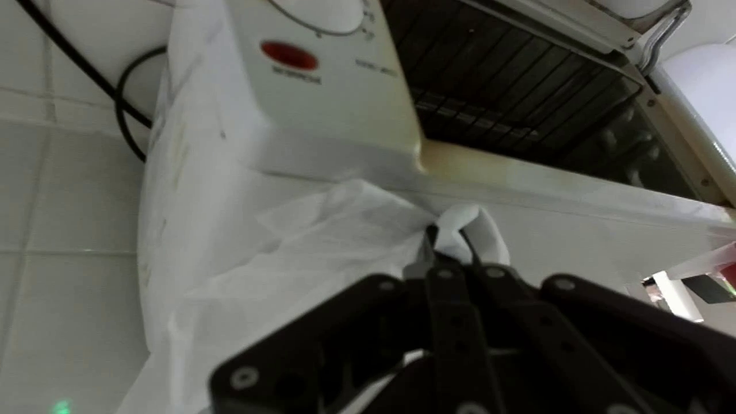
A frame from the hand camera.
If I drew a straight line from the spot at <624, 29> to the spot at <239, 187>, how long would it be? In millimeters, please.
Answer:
Estimated: 345 mm.
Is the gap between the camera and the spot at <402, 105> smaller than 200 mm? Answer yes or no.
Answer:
Yes
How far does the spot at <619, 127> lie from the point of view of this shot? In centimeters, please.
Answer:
Approximately 35.6 cm.
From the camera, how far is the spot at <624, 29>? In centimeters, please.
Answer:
It's about 33.3 cm away.
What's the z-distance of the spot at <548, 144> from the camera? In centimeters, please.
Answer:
Depth: 41.1 cm.
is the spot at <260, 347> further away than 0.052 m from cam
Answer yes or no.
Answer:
Yes
